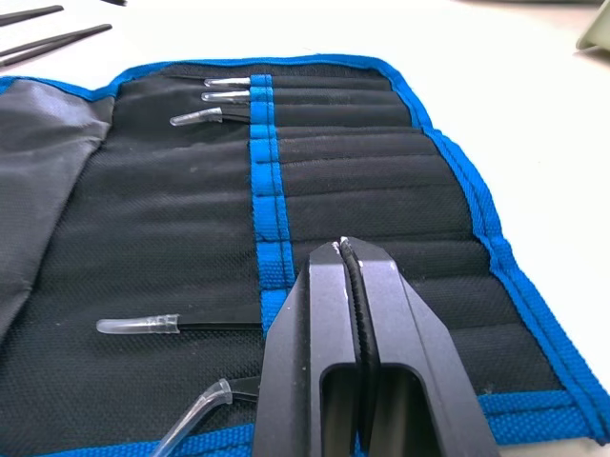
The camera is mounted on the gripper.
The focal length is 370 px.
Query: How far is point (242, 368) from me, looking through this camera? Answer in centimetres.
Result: 10.6
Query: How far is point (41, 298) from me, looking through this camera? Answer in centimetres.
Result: 12.2
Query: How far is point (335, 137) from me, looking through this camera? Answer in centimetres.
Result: 17.9
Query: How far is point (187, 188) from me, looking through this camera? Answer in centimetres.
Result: 15.8
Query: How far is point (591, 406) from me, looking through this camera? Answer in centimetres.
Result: 9.5
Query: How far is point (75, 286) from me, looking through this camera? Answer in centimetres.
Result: 12.5
